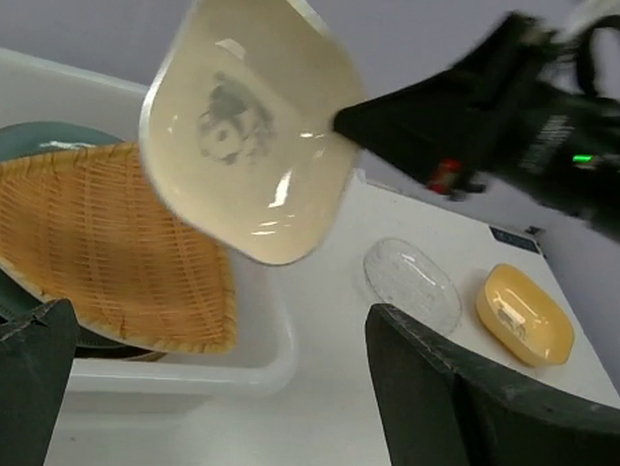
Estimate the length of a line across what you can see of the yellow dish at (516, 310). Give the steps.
Actual span ≈ 14.7 cm
Edges: (485, 281), (567, 359)
Apparent span = √((567 - 485)² + (359 - 281)²) = 113 px
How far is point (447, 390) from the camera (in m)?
0.091
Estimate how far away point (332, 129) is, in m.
0.344
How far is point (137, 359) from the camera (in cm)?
38.2
